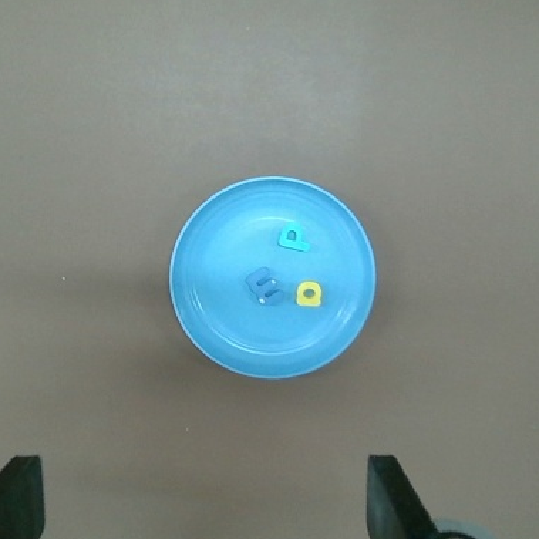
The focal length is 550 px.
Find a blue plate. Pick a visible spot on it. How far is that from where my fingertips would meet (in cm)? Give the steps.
Where the fingertips would meet: at (207, 467), depth ≈ 16.4 cm
Blue plate: at (273, 268), depth ≈ 54.9 cm
Ahead = object depth - fingertip depth = 54.9 - 16.4 = 38.5 cm
Right of the fingertips ≈ 4.2 cm
Down from the fingertips ≈ -5.4 cm
Distance = √(ahead² + right² + down²) = √(38.5² + 4.2² + (-5.4)²) = 39.1 cm
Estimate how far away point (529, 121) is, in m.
0.532
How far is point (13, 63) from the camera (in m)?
0.528
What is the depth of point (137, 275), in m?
0.558
